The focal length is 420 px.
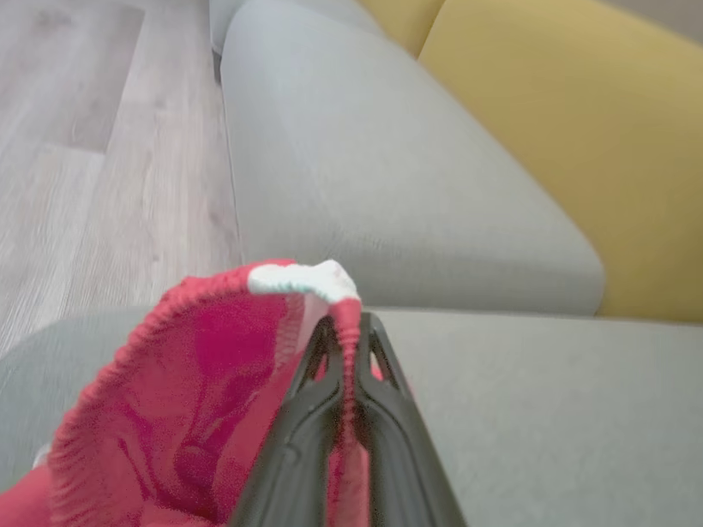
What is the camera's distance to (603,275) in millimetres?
737

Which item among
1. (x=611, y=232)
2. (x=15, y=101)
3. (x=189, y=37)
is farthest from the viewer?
(x=189, y=37)

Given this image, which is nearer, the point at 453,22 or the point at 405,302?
the point at 405,302

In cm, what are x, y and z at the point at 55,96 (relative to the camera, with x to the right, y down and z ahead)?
(-79.1, -44.7, 112.0)

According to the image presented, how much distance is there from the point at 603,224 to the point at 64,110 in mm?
1274

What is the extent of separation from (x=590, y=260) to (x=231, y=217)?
0.75m

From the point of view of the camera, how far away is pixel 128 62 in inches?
56.18

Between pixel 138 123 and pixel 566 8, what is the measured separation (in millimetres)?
1121

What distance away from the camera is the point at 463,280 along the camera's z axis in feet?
1.92

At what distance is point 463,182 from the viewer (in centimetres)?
71.4

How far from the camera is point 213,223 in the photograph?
0.98 m

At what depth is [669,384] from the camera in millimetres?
490

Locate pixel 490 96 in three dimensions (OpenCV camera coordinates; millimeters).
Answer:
(361, -431, 1113)

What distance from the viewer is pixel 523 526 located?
283 millimetres

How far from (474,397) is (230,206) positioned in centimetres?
83.8

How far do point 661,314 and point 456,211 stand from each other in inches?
16.21

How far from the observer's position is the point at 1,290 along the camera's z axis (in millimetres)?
666

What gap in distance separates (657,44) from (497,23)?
464 mm

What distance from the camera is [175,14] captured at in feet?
6.53

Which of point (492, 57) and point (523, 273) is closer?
point (523, 273)

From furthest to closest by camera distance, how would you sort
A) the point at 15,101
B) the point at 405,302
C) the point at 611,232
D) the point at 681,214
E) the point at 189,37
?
the point at 189,37
the point at 15,101
the point at 611,232
the point at 681,214
the point at 405,302

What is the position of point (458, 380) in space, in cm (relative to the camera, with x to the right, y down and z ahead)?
(9.0, 9.9, 36.6)

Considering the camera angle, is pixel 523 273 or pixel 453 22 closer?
pixel 523 273
